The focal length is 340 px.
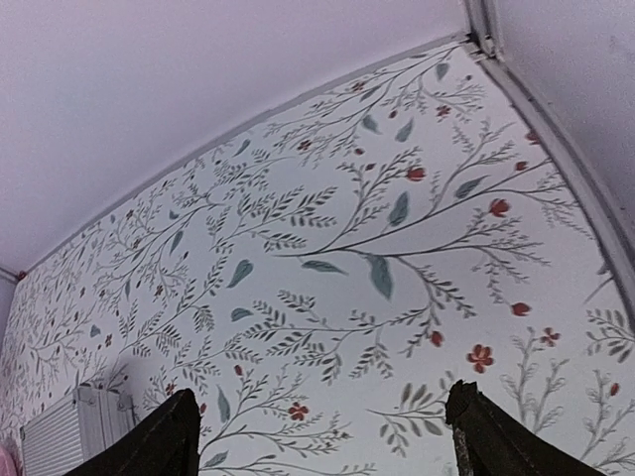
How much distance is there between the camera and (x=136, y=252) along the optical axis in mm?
399

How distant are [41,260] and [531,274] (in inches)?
36.74

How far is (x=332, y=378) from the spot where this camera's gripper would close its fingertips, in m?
0.131

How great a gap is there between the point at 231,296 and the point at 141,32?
314 millimetres

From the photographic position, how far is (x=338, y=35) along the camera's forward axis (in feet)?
1.135

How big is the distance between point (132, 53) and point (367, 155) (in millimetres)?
305

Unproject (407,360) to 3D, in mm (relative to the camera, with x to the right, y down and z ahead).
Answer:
(56, 79, 201)

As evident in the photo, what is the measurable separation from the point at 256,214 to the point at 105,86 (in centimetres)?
27.8

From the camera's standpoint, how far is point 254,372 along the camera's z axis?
0.803 feet

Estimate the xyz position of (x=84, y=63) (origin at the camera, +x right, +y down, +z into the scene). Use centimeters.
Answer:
(-29.3, -21.5, 31.4)

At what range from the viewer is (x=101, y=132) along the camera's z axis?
40.6 centimetres

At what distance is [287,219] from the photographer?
30.2 cm

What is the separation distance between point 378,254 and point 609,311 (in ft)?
0.552

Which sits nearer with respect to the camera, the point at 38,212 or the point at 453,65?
the point at 453,65

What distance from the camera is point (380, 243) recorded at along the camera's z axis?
0.249 meters

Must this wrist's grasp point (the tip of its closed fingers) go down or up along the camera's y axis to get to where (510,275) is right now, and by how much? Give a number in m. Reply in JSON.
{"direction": "up", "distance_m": 0.027}

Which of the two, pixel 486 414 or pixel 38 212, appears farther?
pixel 38 212

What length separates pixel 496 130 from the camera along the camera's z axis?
0.246 metres

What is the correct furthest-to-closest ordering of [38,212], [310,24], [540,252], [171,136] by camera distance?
[38,212]
[171,136]
[310,24]
[540,252]

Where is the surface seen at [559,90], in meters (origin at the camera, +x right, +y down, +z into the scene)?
(0.218, -0.132, 0.235)

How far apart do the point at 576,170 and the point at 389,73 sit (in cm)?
22.0

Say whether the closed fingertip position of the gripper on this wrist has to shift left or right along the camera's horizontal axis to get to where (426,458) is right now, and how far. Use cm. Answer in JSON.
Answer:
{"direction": "right", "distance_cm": 6.2}

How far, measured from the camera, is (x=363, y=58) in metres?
0.372

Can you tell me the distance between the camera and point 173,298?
32.4cm

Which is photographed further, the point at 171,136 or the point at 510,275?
the point at 171,136

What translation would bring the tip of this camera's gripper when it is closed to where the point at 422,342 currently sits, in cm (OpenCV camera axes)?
(6.4, 1.5, 10.8)

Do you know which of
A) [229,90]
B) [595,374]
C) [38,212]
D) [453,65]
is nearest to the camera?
[595,374]
